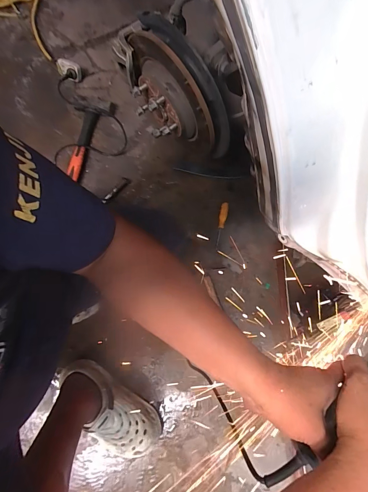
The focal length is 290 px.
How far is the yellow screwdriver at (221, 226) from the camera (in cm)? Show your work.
Opposite edges: (226, 202), (216, 249)
True size parallel to the image plane ≈ 15.5 cm
Size in pixels = √((226 - 216)² + (249 - 202)²) = 48 px
Distance = focal length × true size / size in pixels = 290 × 15.5 / 48 = 93.6 cm
